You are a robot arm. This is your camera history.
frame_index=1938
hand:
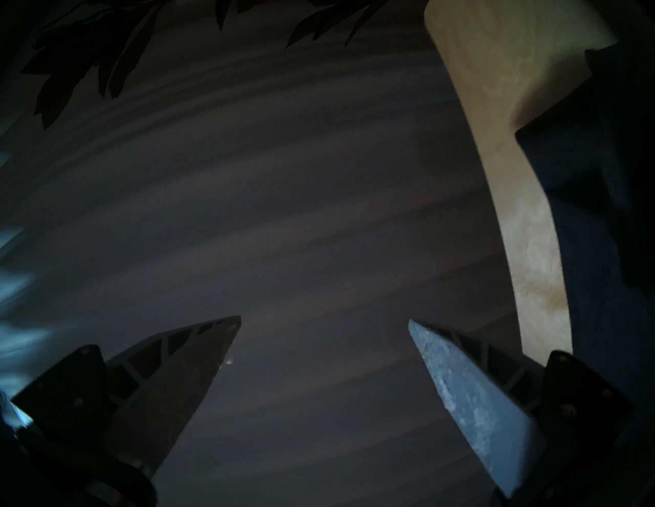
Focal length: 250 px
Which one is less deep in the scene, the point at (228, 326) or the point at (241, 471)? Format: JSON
{"estimate": "point at (228, 326)"}
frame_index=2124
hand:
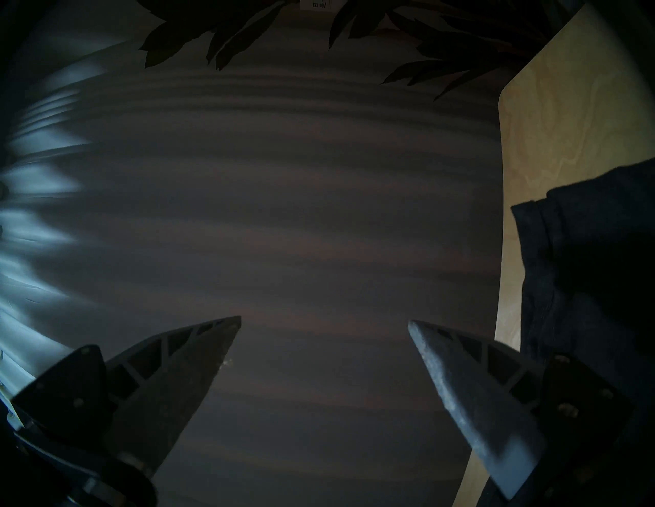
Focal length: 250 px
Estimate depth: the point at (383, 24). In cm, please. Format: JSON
{"estimate_cm": 57.8}
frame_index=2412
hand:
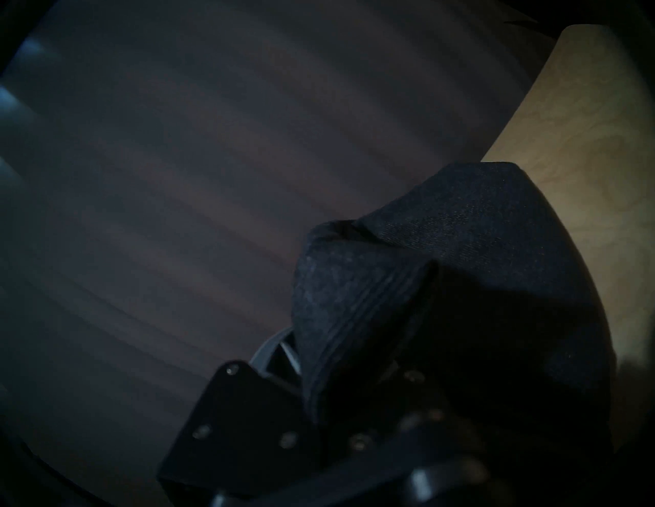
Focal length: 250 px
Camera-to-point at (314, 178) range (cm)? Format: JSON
{"estimate_cm": 71.4}
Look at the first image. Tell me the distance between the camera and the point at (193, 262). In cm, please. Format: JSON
{"estimate_cm": 67.8}
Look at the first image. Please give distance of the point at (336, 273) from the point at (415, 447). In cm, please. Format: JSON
{"estimate_cm": 68.2}
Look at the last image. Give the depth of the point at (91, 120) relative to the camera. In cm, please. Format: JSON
{"estimate_cm": 56.4}
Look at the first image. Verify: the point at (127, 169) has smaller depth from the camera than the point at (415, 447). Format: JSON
{"estimate": true}
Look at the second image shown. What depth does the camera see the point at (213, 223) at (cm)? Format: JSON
{"estimate_cm": 74.7}
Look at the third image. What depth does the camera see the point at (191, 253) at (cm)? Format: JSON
{"estimate_cm": 76.1}
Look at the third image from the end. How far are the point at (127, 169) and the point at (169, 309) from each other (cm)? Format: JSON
{"estimate_cm": 43.1}
